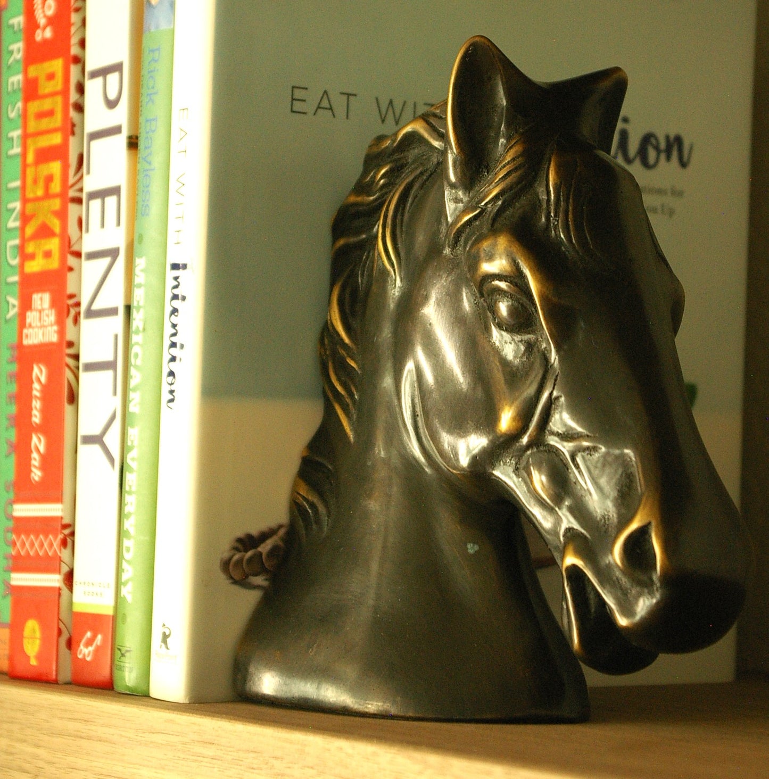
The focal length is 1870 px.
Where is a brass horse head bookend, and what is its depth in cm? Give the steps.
Location: (495, 425)
Edge pixels: (462, 715), (532, 84)
Span in pixels = sqrt((532 - 462)**2 + (715 - 84)**2) = 635 px
Actual span ~ 19.8 cm
Depth = focal length * actual span / span in pixels = 1870 * 19.8 / 635 = 58.3 cm
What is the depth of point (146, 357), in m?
0.65
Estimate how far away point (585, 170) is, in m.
0.57
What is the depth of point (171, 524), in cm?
63.2
